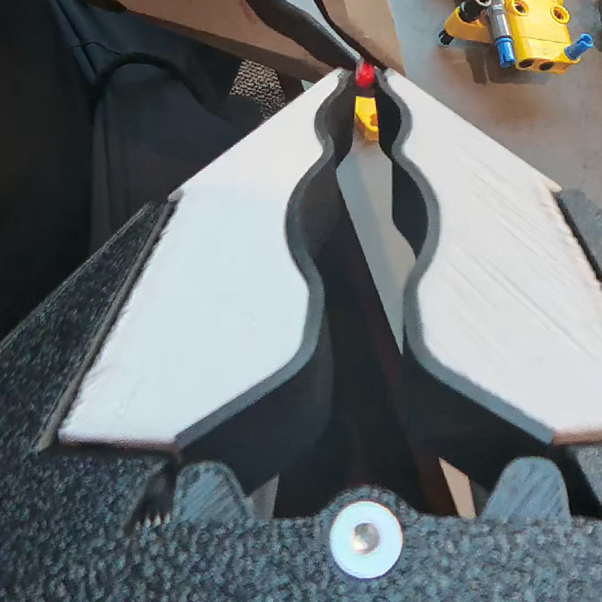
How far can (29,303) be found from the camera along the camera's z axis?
0.236m

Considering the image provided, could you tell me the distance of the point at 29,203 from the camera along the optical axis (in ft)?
0.731

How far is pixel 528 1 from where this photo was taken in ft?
0.599

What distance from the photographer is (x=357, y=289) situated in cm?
19.5

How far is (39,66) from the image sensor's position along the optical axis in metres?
0.227

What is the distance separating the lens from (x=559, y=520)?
0.060 metres

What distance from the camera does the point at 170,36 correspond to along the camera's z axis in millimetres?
302
